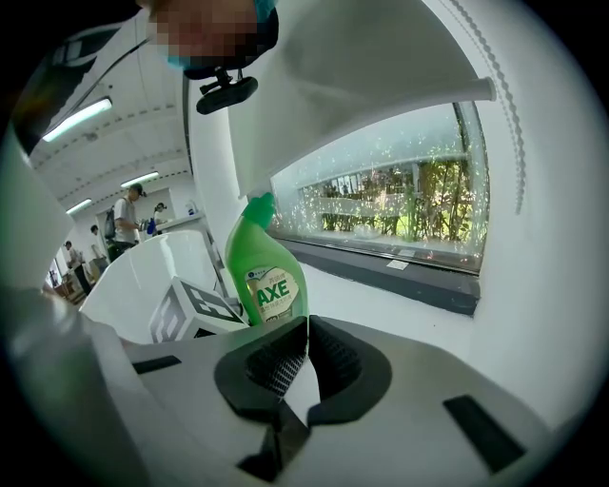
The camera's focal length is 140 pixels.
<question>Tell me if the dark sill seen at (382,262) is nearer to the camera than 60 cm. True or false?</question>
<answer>True.</answer>
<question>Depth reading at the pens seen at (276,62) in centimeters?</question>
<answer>Pens not visible.</answer>
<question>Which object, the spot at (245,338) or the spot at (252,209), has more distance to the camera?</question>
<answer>spot at (252,209)</answer>
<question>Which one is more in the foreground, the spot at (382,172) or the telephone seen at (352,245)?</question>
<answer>Can't see any telephone.</answer>
